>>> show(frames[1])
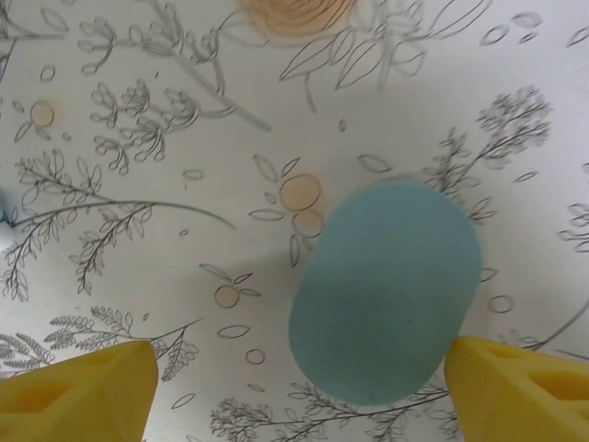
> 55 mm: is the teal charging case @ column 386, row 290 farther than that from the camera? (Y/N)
Y
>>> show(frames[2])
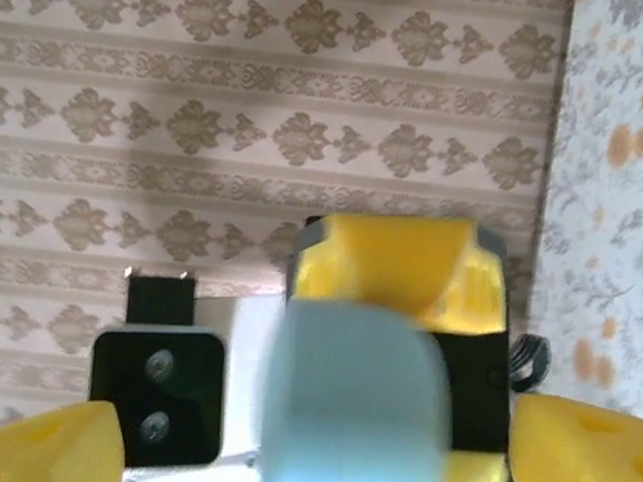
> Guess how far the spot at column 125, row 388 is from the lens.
approximately 179 mm
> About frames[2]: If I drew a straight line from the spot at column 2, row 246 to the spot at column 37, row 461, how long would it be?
approximately 804 mm
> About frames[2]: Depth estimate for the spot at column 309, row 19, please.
approximately 737 mm
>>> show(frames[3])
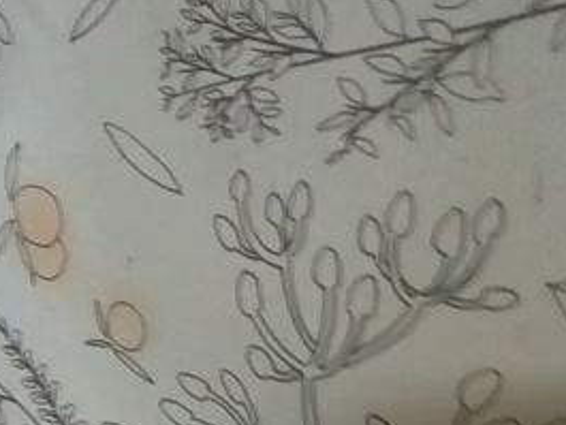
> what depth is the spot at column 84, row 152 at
approximately 110 mm
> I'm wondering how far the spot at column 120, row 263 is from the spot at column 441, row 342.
approximately 45 mm
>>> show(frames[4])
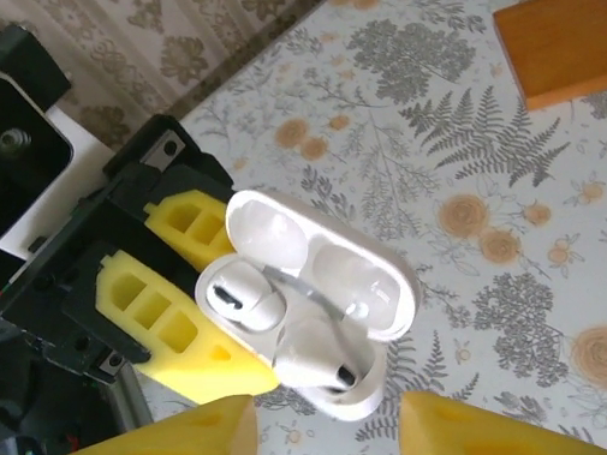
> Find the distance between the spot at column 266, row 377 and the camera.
approximately 133 mm
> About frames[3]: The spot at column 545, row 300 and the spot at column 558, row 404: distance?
approximately 11 mm
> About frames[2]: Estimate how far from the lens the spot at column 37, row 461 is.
approximately 72 mm
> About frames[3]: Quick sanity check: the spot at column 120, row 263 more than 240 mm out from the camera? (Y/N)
N
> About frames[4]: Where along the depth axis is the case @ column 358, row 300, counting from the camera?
approximately 115 mm
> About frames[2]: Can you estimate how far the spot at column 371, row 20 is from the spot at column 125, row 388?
approximately 656 mm
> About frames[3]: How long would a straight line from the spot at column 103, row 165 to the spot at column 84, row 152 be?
approximately 4 mm
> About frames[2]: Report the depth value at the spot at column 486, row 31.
approximately 744 mm
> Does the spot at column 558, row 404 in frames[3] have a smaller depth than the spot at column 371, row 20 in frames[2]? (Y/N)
Y
